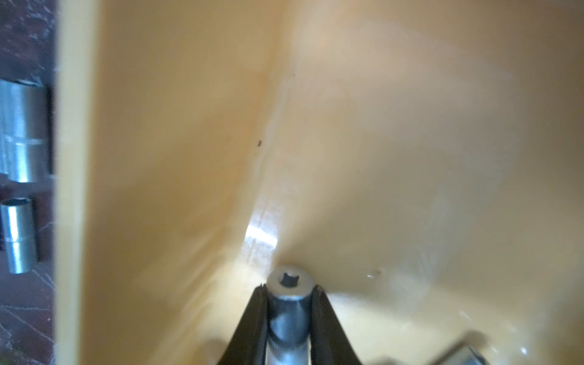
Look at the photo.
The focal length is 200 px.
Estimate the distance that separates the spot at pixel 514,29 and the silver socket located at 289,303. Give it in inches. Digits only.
4.6
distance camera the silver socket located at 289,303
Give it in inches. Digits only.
3.2
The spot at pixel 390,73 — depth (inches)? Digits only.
3.0
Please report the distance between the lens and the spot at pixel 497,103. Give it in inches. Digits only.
2.8
